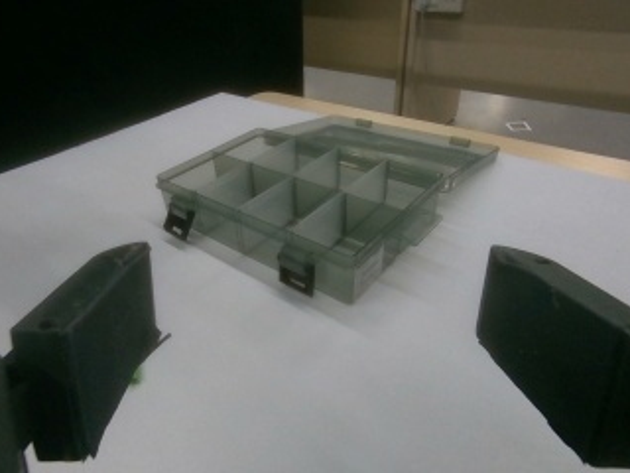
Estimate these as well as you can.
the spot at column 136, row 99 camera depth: 75.5 cm
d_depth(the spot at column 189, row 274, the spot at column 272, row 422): 9.4 cm
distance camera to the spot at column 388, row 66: 148.1 cm
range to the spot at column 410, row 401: 22.1 cm
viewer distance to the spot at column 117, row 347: 7.3 cm
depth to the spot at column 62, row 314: 6.1 cm
